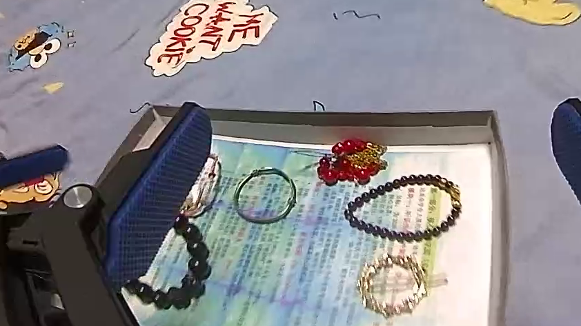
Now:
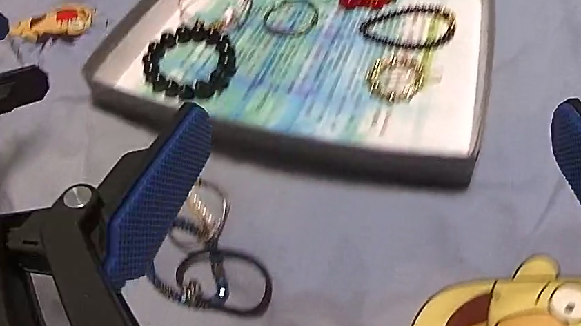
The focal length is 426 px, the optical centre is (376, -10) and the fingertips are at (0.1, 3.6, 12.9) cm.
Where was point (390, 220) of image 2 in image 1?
out of view
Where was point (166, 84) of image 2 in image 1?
[137, 288]
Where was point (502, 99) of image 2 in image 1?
[523, 298]
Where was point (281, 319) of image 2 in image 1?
out of view
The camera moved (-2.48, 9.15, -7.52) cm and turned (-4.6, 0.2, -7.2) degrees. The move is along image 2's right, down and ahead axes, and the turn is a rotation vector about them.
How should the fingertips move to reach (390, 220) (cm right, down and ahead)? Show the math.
Match in image 1: out of view, so can't triangulate
Estimated depth: about 20.6 cm
Right of the camera: about 0.7 cm
Down from the camera: about 12.4 cm
Offset = (right, down, depth) - fingertips = (0.7, 12.4, 20.6) - (0.1, 3.6, 12.9) = (0.6, 8.8, 7.7) cm
Between the fingers? no
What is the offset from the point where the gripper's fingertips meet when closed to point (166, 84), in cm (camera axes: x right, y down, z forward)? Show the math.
Match in image 1: (137, 288)
Lens distortion: too large to triangulate
Estimated depth: about 28.7 cm
Right of the camera: about -15.8 cm
Down from the camera: about 7.1 cm
Offset = (right, down, depth) - fingertips = (-15.8, 7.1, 28.7) - (0.1, 3.6, 12.9) = (-15.9, 3.5, 15.8) cm
Between the fingers? no
